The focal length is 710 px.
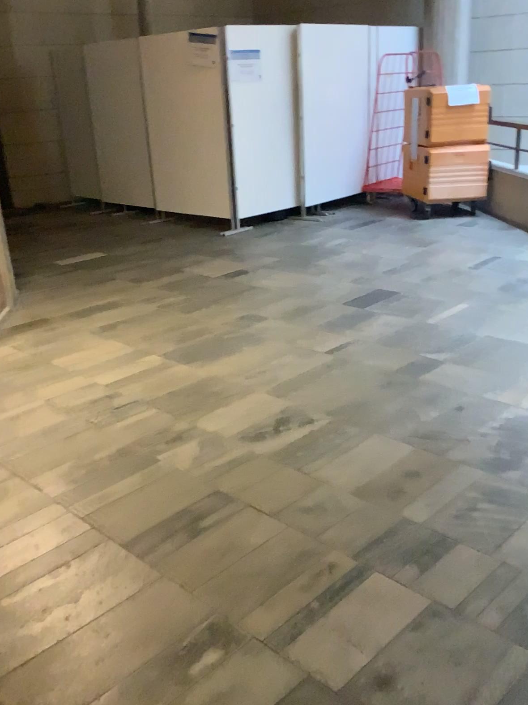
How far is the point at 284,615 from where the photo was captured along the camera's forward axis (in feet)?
6.77

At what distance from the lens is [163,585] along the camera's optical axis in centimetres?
222

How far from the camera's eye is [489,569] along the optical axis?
2214 millimetres

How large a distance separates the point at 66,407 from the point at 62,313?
155 cm

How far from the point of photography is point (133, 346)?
426 cm

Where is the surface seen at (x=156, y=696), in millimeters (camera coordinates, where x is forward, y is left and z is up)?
(1811, 273, -876)

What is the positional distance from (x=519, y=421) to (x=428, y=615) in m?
1.35

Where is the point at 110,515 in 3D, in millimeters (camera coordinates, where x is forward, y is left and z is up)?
(2605, 564, -596)

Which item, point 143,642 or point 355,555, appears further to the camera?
point 355,555

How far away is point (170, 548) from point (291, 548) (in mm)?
407

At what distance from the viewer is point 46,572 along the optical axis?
2.30 m

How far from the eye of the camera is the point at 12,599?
218 cm

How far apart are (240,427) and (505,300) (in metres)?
2.35

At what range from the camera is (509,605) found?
2056 millimetres

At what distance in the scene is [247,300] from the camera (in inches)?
196

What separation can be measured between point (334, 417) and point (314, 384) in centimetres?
38

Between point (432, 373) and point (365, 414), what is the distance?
0.58m

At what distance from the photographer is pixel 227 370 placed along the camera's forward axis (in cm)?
385

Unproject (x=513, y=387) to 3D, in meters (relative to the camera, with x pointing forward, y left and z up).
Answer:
(3.47, -1.20, -0.17)
